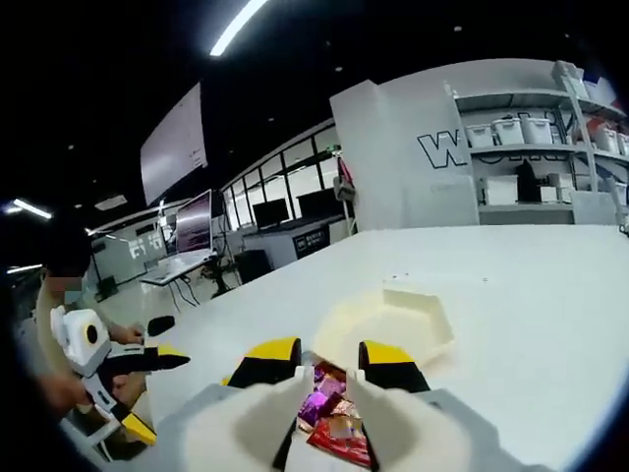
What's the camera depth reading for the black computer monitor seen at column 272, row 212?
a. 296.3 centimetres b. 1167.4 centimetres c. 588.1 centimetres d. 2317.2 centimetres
a
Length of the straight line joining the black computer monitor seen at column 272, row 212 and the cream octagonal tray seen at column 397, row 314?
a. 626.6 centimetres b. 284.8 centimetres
b
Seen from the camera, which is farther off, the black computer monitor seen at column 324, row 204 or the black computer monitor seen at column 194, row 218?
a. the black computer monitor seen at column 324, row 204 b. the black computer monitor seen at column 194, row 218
a
